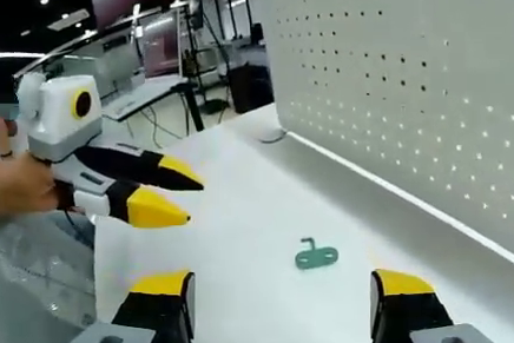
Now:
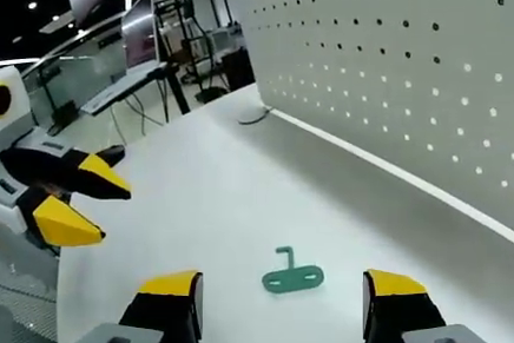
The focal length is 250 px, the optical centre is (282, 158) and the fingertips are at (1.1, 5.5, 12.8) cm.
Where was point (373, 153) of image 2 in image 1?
[377, 175]
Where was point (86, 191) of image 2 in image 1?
[160, 184]
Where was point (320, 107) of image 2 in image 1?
[332, 135]
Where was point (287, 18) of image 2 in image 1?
[311, 61]
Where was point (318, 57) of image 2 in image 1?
[335, 96]
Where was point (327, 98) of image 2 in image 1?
[338, 128]
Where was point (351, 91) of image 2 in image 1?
[360, 125]
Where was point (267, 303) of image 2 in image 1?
[297, 276]
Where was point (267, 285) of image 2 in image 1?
[297, 262]
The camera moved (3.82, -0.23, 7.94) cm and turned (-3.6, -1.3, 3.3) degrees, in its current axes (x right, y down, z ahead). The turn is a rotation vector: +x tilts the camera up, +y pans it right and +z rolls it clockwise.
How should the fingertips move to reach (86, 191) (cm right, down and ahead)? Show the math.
Match in image 1: (160, 184)
Lens distortion: too large to triangulate
Depth ≈ 14.4 cm
Right of the camera ≈ -14.7 cm
Down from the camera ≈ 2.5 cm
From the fingertips = (right, down, depth) − fingertips = (-14.7, 2.5, 14.4) − (1.1, 5.5, 12.8) = (-15.8, -3.0, 1.6) cm
Between the fingers? no
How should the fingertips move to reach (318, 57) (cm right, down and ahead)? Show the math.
Match in image 1: (335, 96)
Lens distortion: small
With the camera's turn undone = (335, 96) rotated by (3.6, 1.3, -3.3) degrees = (338, 75)
Disparity in x = 338 − 318 = 20 px
Pixels from centre = 338 − 282 = 56 px
Depth = (focal length × move right − pixels from centre × move ahead) ÷ disparity = (250 × 3.82 − 56 × 7.94) ÷ 20 = (955 − 444.64) ÷ 20 = 510.36 ÷ 20 = 25.5 cm
Right of the camera ≈ 4.0 cm
Down from the camera ≈ -11.0 cm
From the fingertips = (right, down, depth) − fingertips = (4.0, -11.0, 25.5) − (1.1, 5.5, 12.8) = (2.9, -16.5, 12.7) cm
Between the fingers? no
